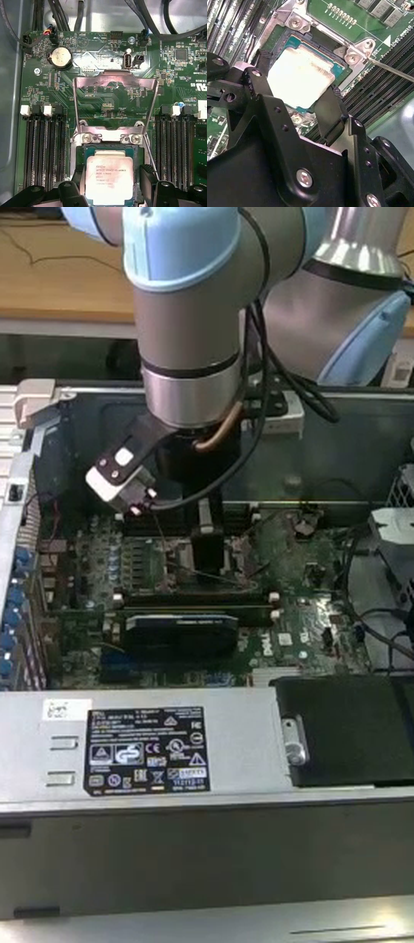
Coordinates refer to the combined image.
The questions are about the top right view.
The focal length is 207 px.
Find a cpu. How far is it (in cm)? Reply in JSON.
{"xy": [299, 76], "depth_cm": 14.9}
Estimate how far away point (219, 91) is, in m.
0.102
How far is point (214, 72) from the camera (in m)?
0.095
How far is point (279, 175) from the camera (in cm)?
6.3
